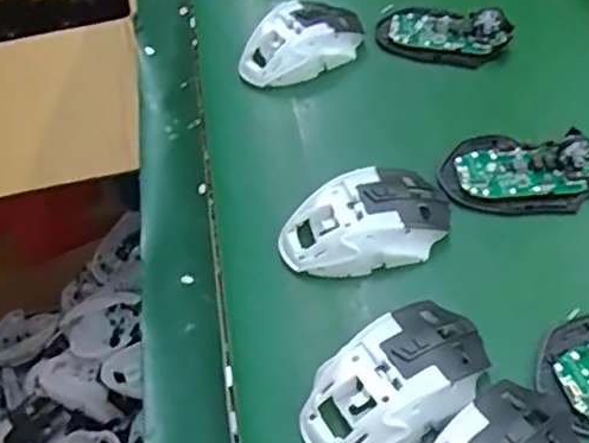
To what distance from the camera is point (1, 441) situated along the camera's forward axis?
0.759 metres

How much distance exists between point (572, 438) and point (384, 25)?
1.280 ft

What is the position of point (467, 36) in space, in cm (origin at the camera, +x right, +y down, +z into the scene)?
(15.2, -16.3, 57.3)

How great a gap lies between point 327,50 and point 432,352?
0.297m

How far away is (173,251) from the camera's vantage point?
1.492ft

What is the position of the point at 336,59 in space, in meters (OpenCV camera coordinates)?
(0.037, -0.141, 0.574)

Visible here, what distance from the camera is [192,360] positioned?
1.337ft

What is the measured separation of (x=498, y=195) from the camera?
465 mm

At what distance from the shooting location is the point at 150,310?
1.418ft

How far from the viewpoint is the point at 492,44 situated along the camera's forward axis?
0.568 m

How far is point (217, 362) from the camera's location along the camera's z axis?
410 mm

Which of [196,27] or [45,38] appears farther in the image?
[45,38]

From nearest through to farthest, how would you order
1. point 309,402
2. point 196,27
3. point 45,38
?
1. point 309,402
2. point 196,27
3. point 45,38

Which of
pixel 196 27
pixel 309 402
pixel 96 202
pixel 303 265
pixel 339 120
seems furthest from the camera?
pixel 96 202

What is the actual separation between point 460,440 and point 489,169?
0.215 metres

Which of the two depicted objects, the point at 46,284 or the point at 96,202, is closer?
the point at 46,284

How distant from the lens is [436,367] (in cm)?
36.2

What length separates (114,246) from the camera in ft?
2.981

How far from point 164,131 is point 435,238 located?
0.752ft

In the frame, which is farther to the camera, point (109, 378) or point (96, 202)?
point (96, 202)

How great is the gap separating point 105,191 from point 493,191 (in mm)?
950

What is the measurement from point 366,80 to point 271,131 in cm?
9.9

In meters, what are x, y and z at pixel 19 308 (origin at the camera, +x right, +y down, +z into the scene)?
(-0.380, 0.120, 0.928)
